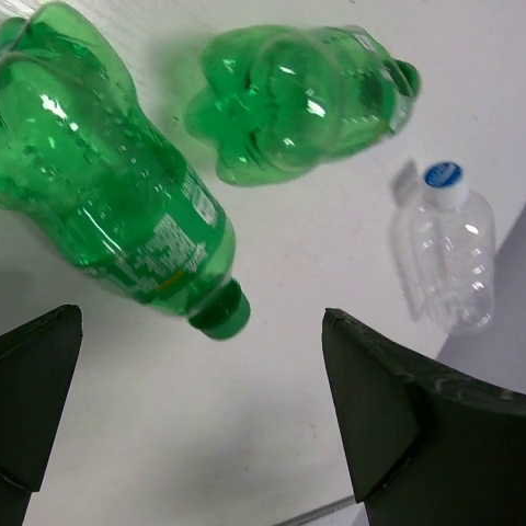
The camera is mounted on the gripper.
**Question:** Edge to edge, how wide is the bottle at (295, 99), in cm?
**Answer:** That'd be about 5.3cm.

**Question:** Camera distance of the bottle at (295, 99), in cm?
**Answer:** I'd estimate 15.5cm.

